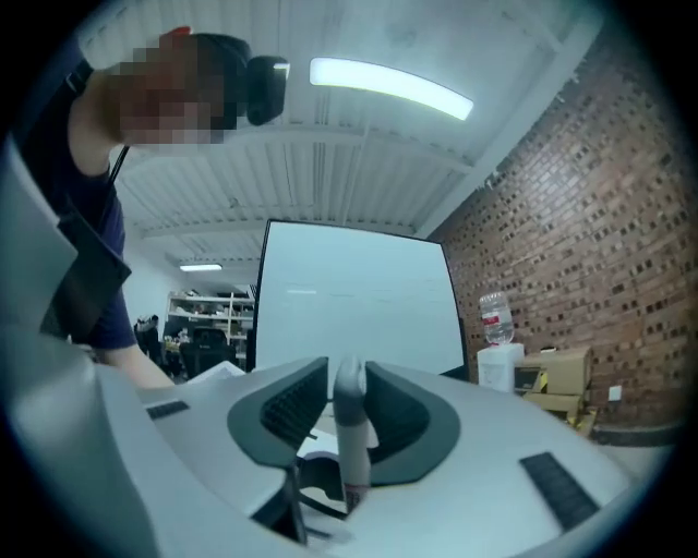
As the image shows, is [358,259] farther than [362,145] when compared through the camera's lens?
No

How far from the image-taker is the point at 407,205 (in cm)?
240.0

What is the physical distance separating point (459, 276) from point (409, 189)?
4.459 ft

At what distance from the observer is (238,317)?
3.363m

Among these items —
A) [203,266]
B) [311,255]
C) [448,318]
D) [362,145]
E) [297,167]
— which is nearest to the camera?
[311,255]

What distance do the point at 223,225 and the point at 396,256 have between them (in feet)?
9.541

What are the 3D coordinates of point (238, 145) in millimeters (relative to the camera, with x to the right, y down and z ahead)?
(-1052, -1253, 1151)

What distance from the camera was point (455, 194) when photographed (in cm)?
180.2

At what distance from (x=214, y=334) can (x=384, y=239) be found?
1.604 meters

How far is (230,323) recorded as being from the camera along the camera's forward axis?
10.374 feet

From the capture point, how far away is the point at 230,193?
1.859 meters

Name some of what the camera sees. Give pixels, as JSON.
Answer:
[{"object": "grey-tipped rod", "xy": [350, 443]}, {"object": "brick wall", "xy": [578, 252]}]

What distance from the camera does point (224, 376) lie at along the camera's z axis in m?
0.110

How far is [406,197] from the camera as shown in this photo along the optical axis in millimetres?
2241

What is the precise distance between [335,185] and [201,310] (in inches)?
169.56

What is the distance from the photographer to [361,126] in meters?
1.289

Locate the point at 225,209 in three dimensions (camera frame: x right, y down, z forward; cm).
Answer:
(-193.4, -104.3, 213.4)

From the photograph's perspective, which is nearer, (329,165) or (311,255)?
(311,255)
